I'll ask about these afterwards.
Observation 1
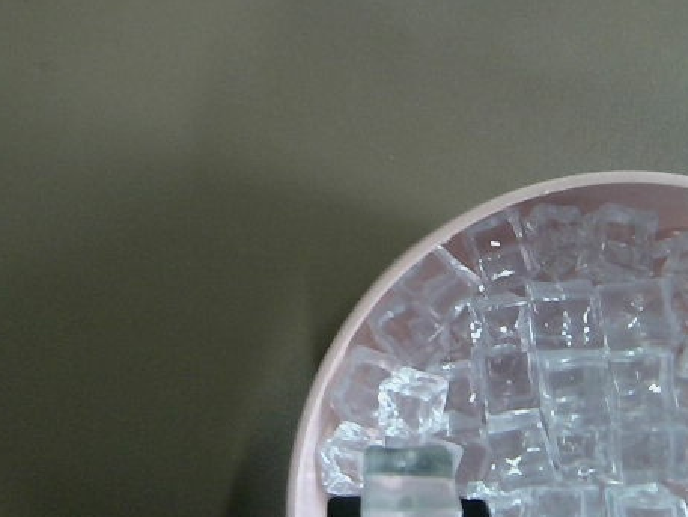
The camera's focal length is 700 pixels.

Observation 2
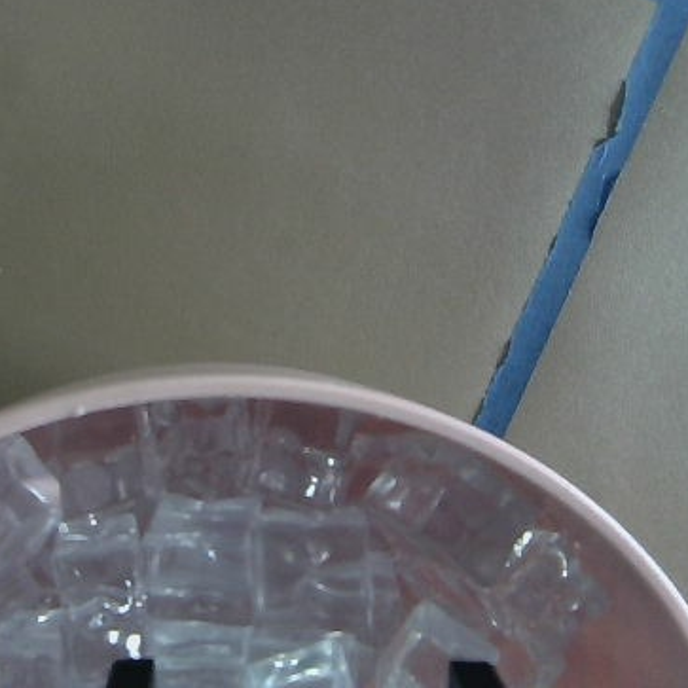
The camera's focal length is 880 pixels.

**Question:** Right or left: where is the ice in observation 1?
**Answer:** right

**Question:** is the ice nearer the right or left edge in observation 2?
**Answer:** left

